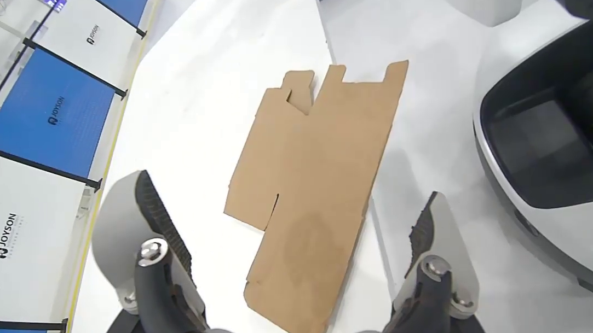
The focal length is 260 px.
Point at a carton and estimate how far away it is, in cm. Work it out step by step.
Pixel: (311, 183)
Edges: (263, 317), (337, 65)
Apparent span = √((337 - 263)² + (317 - 65)²) = 263 px
Physical span ≈ 23.9 cm
Distance = focal length × physical span / apparent span = 260 × 23.9 / 263 = 23.6 cm
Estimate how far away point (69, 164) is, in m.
2.614
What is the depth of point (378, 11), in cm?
120.8
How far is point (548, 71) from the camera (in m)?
0.480
